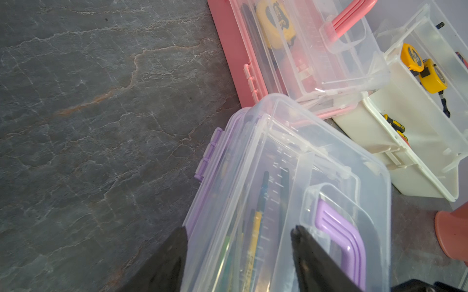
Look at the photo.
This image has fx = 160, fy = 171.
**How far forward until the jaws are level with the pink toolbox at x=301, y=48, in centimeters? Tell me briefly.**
Estimated 12.7 centimeters.

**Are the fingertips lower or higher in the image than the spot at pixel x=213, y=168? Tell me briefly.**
The fingertips are lower in the image.

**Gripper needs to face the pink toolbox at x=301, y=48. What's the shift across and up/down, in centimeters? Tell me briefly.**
Approximately 6.6 centimeters to the right and 9.4 centimeters up.

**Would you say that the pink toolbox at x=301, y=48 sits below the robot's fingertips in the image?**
No.

